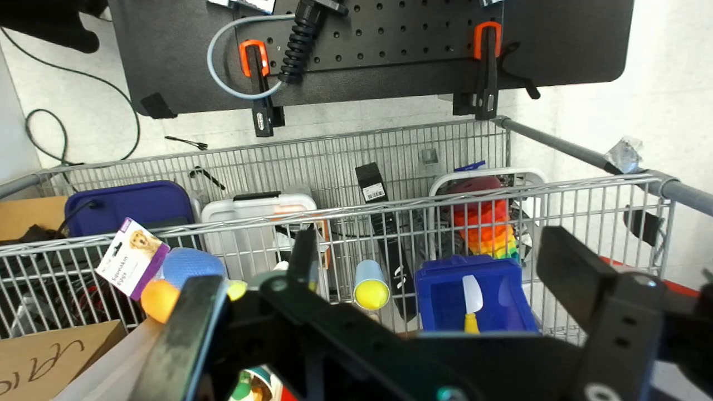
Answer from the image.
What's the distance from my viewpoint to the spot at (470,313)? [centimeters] Approx. 62.5 cm
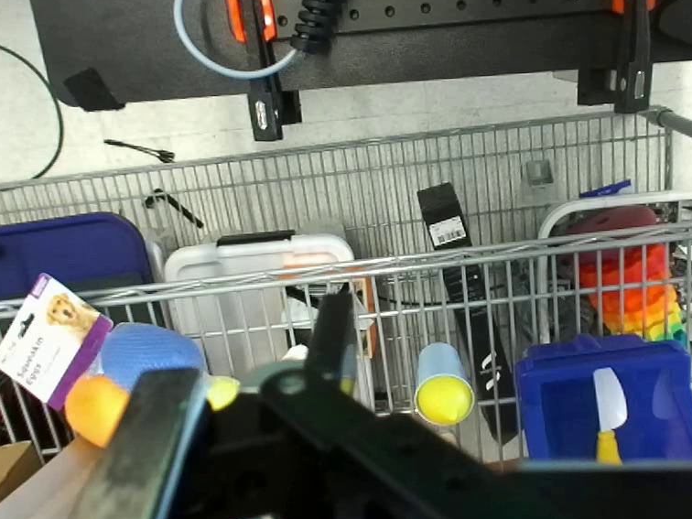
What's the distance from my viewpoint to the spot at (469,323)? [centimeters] Approx. 106.5 cm
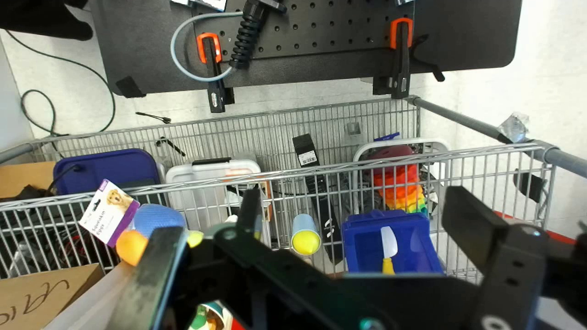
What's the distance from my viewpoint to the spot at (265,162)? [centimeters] Approx. 125.7 cm
